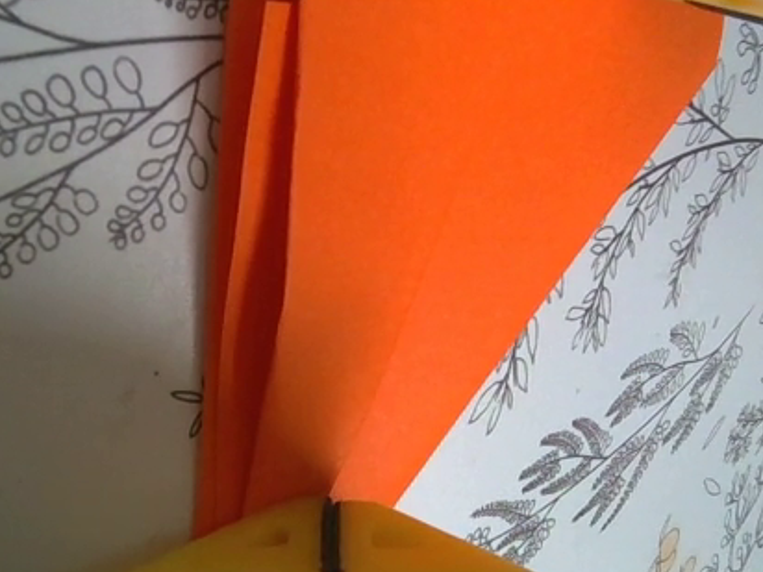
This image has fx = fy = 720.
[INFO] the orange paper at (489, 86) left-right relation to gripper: Right
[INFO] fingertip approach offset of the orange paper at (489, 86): 2.4 cm
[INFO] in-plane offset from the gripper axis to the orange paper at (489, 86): 2.1 cm to the right and 5.3 cm up
